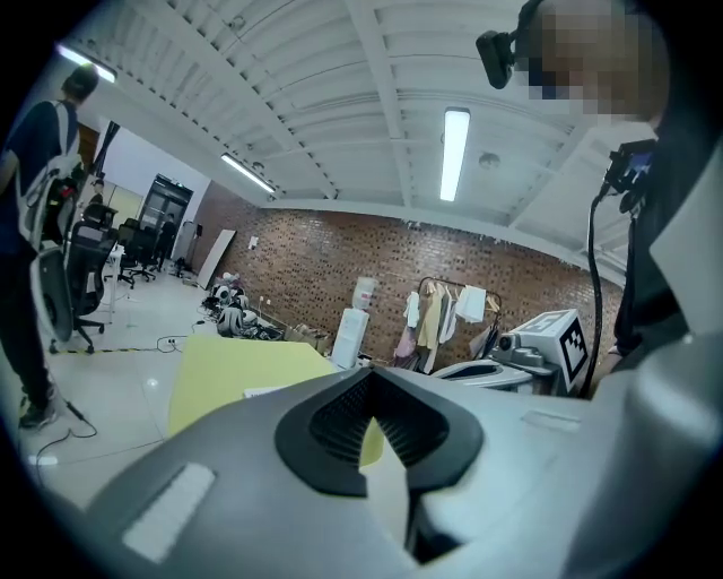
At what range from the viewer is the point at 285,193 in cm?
363.5

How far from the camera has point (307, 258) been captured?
309.5 cm

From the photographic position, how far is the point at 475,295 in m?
1.822

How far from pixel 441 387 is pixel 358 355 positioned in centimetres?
261.4

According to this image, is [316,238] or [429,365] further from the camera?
[316,238]

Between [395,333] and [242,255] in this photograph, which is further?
[242,255]

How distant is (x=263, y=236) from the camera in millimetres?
3582

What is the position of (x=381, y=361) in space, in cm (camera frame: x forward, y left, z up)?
(244.7, -23.0, -113.6)

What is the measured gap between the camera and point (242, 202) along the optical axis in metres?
4.179

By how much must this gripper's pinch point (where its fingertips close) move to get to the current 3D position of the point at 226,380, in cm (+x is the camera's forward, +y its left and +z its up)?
(27.6, 42.2, -22.8)

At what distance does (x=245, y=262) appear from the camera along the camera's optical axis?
11.903ft

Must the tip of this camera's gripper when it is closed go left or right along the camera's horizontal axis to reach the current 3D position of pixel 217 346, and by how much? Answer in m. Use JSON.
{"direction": "left", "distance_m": 0.609}

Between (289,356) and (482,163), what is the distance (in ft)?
6.779

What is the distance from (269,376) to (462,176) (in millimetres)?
2718

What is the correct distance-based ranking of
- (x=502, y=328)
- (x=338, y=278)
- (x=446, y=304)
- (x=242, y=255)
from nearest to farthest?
(x=446, y=304) < (x=502, y=328) < (x=338, y=278) < (x=242, y=255)

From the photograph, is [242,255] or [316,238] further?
[242,255]

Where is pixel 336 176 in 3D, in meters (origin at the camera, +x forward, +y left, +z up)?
(2.713, 0.530, 1.938)

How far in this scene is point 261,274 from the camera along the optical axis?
3395 mm

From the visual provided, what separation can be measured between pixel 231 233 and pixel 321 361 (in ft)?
16.910

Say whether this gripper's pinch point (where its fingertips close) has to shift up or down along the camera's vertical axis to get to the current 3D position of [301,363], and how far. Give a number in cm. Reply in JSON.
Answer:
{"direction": "down", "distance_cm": 28.8}

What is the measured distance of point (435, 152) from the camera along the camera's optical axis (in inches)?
65.33

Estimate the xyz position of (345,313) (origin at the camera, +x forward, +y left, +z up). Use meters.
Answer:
(2.405, 0.297, -0.396)

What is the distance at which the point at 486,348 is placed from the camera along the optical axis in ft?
5.540

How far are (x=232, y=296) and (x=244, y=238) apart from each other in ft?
6.038

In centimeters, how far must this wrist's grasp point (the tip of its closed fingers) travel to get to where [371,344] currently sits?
257.0

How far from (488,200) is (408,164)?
4.272ft

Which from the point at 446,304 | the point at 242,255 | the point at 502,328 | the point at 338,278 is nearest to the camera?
the point at 446,304
